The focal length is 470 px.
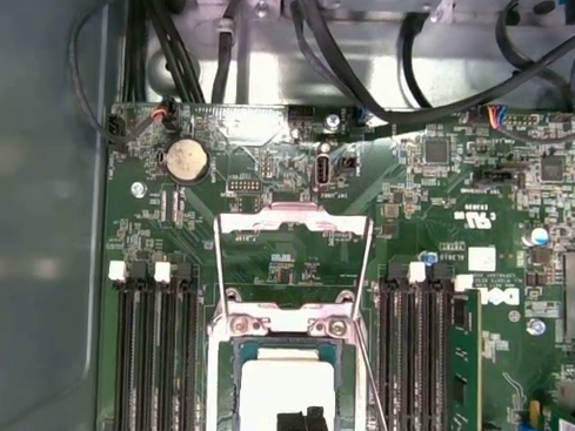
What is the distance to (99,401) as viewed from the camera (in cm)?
21.4

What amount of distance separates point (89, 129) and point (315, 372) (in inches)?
6.02

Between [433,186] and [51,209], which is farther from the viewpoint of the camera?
[433,186]

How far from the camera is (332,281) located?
22.5cm

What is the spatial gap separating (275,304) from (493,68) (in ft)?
0.561

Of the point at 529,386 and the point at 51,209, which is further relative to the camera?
the point at 529,386

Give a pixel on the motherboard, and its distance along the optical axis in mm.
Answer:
(455, 250), 229 mm

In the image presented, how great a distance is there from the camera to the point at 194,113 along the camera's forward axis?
234 mm

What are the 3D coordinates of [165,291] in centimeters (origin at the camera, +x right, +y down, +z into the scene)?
(-5.7, 3.6, 21.6)

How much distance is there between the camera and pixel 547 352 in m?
0.224

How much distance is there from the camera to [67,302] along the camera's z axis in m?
0.191

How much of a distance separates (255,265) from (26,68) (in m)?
0.124

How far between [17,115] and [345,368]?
0.558ft

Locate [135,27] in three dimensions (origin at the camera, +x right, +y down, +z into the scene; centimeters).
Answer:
(-8.2, -10.1, 25.3)

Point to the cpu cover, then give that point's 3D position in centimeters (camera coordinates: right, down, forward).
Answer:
(292, 221), at (0.2, 0.3, 22.3)

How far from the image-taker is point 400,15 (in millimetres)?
257

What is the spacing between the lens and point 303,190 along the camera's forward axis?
0.231m

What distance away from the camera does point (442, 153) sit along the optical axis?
23.5 cm

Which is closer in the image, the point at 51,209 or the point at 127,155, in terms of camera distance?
the point at 51,209
